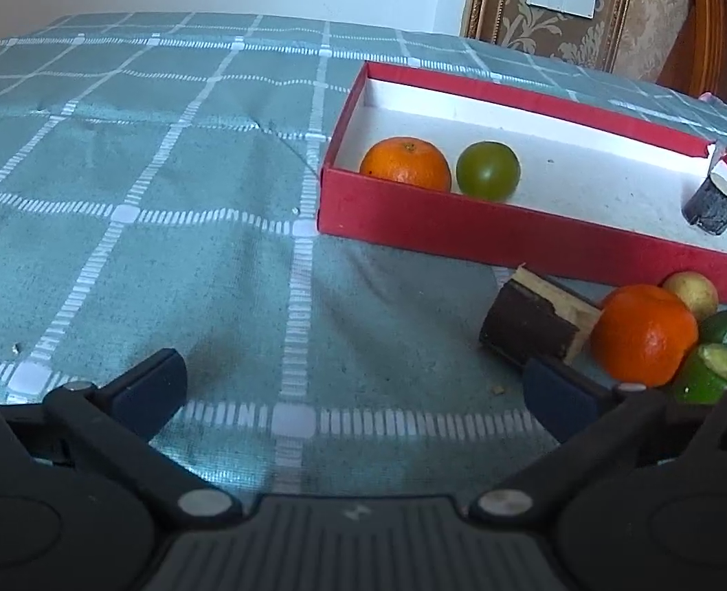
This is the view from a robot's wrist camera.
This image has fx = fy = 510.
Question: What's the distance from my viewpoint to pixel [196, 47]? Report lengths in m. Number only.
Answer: 0.441

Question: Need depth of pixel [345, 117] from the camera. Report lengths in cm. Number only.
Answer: 26.4

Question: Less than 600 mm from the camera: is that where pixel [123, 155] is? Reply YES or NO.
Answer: YES.

